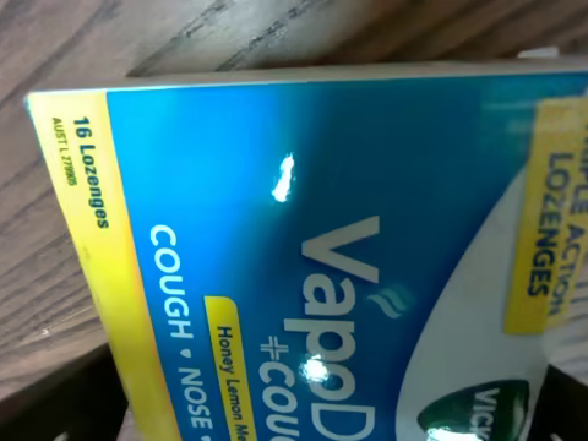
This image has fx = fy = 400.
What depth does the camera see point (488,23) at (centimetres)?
6.7 centimetres.
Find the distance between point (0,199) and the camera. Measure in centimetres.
10.0 centimetres.
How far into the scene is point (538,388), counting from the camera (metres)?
0.066 metres.
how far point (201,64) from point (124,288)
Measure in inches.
1.8 inches.
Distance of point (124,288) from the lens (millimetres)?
67 millimetres.
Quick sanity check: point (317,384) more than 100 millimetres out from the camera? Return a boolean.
False
